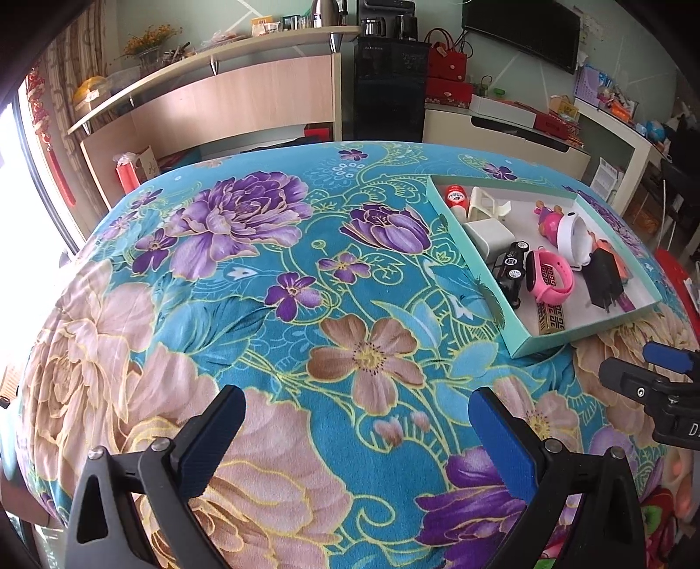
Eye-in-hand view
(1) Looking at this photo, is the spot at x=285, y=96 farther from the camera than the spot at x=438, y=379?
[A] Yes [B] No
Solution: [A] Yes
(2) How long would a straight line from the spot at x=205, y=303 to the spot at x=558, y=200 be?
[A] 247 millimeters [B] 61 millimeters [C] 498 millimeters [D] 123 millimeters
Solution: [C] 498 millimeters
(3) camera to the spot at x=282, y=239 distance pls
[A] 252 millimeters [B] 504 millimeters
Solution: [A] 252 millimeters
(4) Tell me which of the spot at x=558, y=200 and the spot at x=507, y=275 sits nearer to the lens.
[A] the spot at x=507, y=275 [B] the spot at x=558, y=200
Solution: [A] the spot at x=507, y=275
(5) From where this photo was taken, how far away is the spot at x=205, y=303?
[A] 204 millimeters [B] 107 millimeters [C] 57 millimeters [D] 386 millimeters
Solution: [A] 204 millimeters
